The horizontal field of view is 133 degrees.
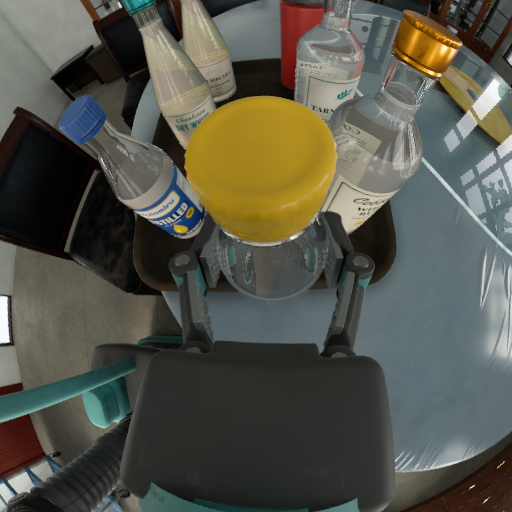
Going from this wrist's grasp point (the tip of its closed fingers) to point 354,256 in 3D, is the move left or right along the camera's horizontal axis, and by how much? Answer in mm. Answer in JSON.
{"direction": "right", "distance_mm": 37}

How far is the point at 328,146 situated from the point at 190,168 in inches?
1.03

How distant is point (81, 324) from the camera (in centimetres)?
110.1

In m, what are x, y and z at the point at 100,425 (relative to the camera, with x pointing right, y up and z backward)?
(-0.532, -0.580, -0.460)

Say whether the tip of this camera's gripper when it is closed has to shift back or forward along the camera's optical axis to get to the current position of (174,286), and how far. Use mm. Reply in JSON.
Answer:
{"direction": "forward", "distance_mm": 145}

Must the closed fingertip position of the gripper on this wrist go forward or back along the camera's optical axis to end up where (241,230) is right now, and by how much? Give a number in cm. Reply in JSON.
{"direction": "back", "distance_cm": 9.0}

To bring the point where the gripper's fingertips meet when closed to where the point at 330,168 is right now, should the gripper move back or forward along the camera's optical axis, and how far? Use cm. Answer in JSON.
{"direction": "back", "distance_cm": 10.0}

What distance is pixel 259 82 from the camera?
36.6 cm

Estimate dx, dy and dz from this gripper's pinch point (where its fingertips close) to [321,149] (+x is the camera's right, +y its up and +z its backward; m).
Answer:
(0.002, 0.007, 0.100)

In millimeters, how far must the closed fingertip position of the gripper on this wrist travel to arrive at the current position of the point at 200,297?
63

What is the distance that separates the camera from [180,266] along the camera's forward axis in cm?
10.1

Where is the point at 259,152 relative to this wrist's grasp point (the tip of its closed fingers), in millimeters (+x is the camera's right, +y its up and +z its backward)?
(-10, 7, 98)

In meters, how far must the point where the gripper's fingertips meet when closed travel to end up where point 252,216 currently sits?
0.099

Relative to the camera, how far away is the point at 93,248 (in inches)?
25.91

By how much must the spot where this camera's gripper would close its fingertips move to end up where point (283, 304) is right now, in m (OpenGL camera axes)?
(0.027, -0.077, -0.153)

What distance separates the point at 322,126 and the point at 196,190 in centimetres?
2.8

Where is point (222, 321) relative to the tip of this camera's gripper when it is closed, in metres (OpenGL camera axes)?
(-0.056, -0.102, -0.156)

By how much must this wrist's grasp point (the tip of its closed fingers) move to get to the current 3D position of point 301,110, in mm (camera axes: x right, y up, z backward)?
(-1, 18, 97)

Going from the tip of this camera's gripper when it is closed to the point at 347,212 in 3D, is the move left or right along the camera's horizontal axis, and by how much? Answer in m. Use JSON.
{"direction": "right", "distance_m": 0.080}

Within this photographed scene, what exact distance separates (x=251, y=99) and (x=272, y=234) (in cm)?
3.1
